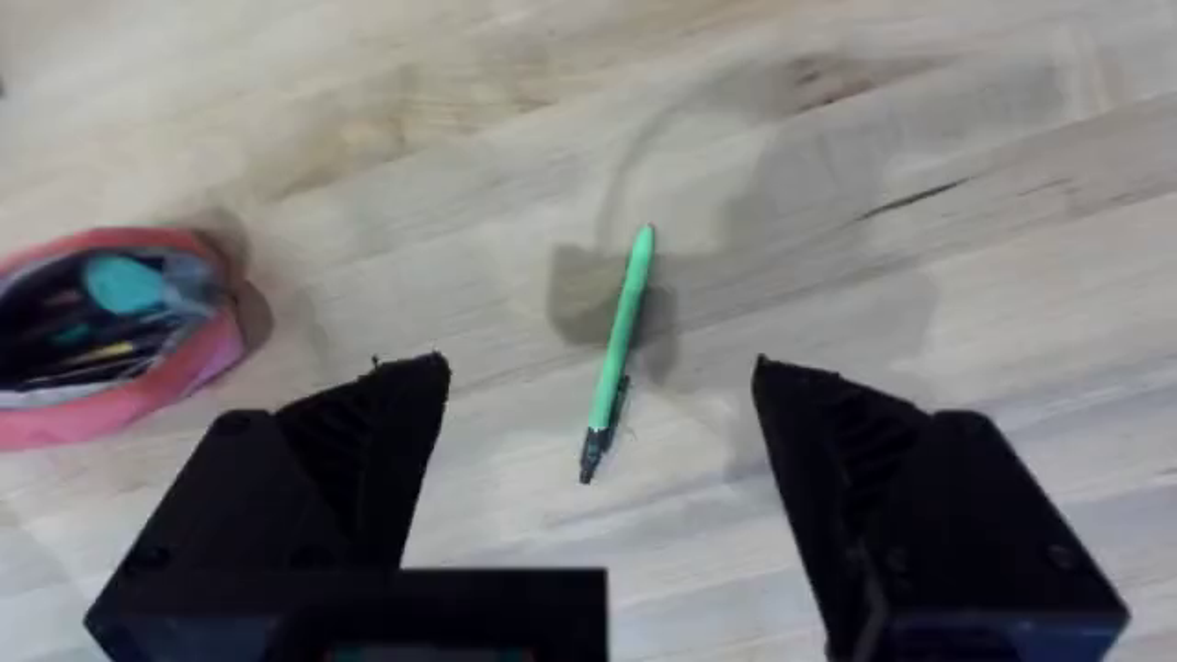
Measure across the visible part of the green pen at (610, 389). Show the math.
Physical size ≈ 14.7 cm
Endpoints: (587, 482), (652, 227)
Apparent size = sqrt((652 - 587)^2 + (482 - 227)^2) = 263 px
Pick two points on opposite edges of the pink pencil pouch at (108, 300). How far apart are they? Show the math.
Physical size ≈ 9.3 cm
Endpoints: (98, 231), (126, 423)
Apparent size = sqrt((126 - 98)^2 + (423 - 231)^2) = 194 px
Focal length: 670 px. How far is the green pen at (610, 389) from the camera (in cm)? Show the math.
Depth = focal length * physical size / apparent size = 670 * 14.7 / 263 = 37.4 cm
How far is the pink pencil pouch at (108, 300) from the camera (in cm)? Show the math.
Depth = focal length * physical size / apparent size = 670 * 9.3 / 194 = 32.1 cm
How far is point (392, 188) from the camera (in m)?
0.372
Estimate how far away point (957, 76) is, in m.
0.325
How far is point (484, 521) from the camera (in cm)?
39.8
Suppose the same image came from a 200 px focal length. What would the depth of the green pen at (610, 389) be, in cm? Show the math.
Depth = focal length * physical size / apparent size = 200 * 14.7 / 263 = 11.2 cm
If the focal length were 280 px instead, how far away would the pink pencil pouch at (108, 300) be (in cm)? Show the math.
Depth = focal length * physical size / apparent size = 280 * 9.3 / 194 = 13.4 cm
